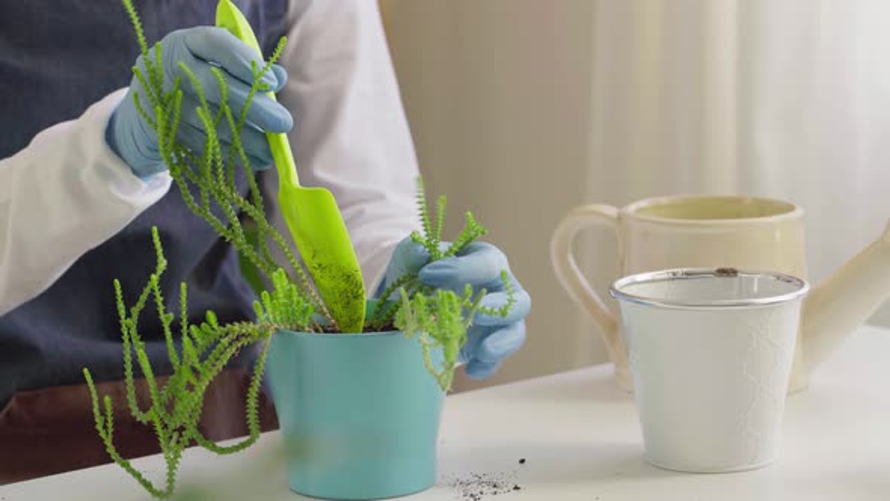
**Tell me how far into the scene the white metal bucket sits, measured from the camera.
A: 29 centimetres
B: 46 centimetres
C: 74 centimetres
D: 118 centimetres**
D

**Find the real distance, not the image one, between the watering can handle at column 575, row 273 and the blue rubber glove at column 190, row 126.
A: 32 centimetres
B: 48 centimetres
C: 71 centimetres**
A

**The watering can handle at column 575, row 273 is how far from the camera?
A: 578 centimetres
B: 72 centimetres
C: 144 centimetres
D: 288 centimetres**
C

**please estimate depth for the spot at pixel column 38, row 62
A: 165 centimetres
B: 76 centimetres**
A

**What is the distance between the camera and the blue rubber glove at column 190, row 126?
A: 132 centimetres
B: 72 centimetres**
A

**How far from the camera would you say the spot at pixel column 308, row 341 is?
A: 62 centimetres
B: 115 centimetres**
B

